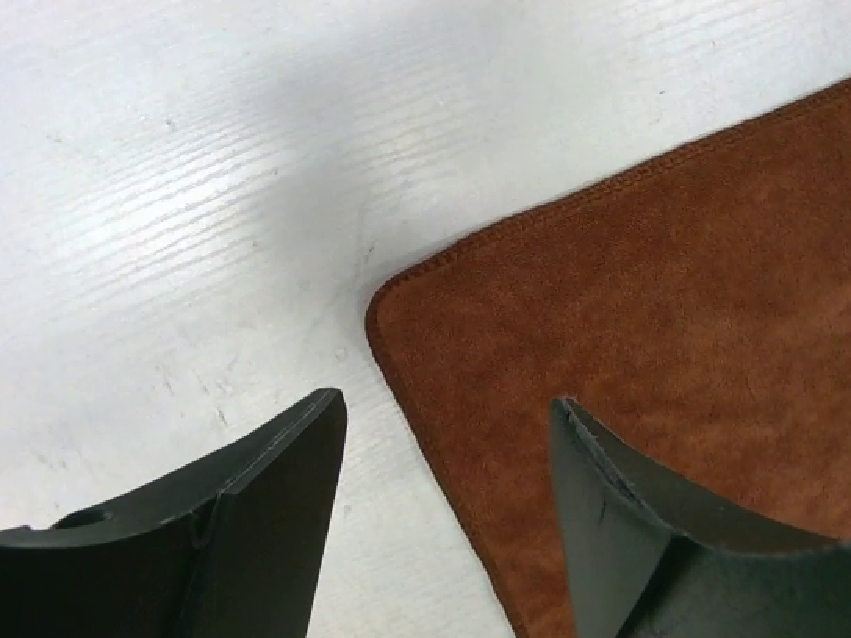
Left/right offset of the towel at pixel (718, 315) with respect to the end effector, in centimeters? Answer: Right 11.3 cm
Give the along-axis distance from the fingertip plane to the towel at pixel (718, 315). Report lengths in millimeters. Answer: 95 mm
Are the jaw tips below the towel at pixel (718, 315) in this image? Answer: Yes
